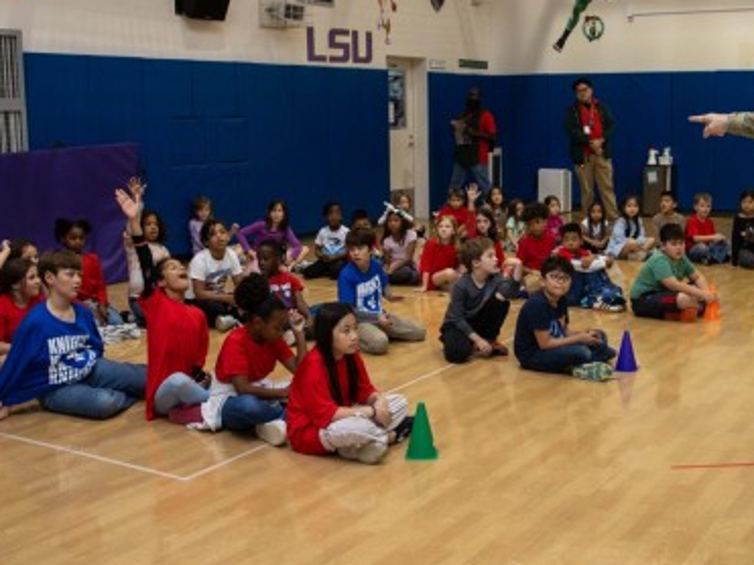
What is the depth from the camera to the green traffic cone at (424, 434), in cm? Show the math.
Opposite edges: (422, 402), (422, 461)
True span across the view ~ 33.7 cm
Apparent span = 461 - 402 = 59 px
Focal length ~ 1100 px
Depth = focal length * true span / apparent span = 1100 * 33.7 / 59 = 628.3 cm
